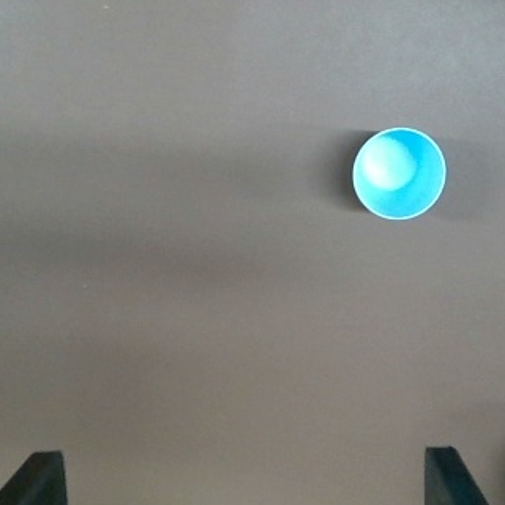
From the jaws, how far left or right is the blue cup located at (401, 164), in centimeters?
Close to 11.9 centimeters right.
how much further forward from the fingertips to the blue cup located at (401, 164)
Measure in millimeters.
411 millimeters from the fingertips.
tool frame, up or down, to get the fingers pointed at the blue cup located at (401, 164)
It's up.
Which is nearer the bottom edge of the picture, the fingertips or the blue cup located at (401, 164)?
The fingertips are nearer the bottom of the picture than the blue cup located at (401, 164).
